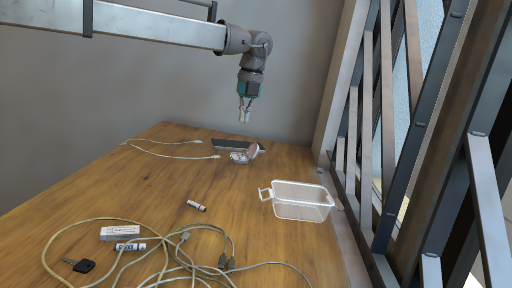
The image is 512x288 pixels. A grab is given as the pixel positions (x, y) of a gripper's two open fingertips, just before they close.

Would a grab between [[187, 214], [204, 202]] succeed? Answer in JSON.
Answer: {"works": true}

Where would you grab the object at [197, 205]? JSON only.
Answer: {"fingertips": [[183, 202], [208, 213]]}

